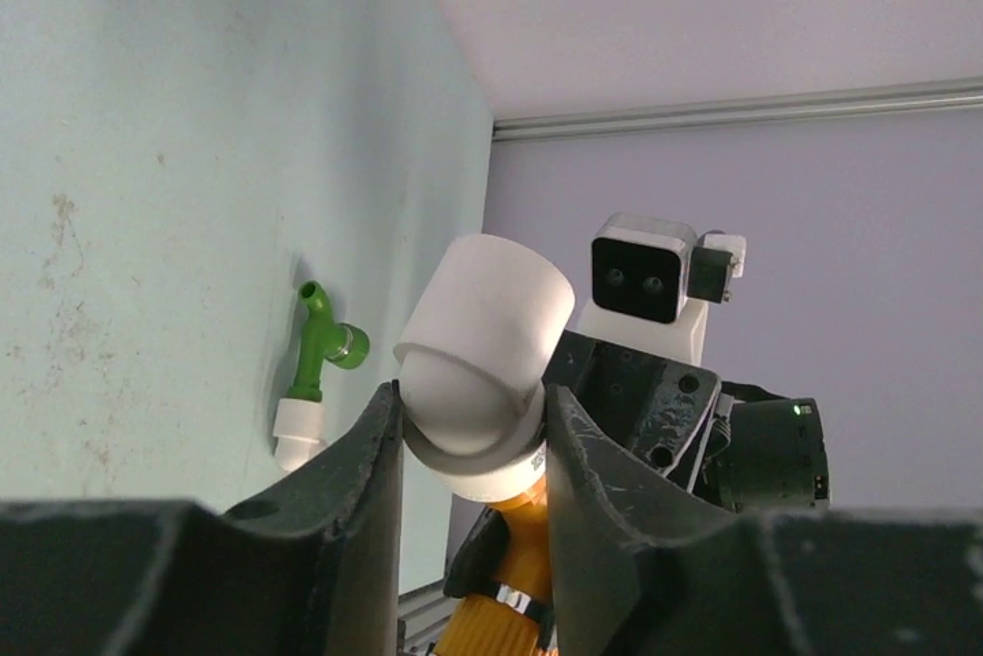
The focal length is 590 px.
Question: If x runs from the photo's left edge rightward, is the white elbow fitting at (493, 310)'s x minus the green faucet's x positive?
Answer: yes

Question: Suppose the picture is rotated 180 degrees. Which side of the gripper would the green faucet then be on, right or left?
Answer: right

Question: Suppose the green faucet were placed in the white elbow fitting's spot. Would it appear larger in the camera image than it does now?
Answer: yes

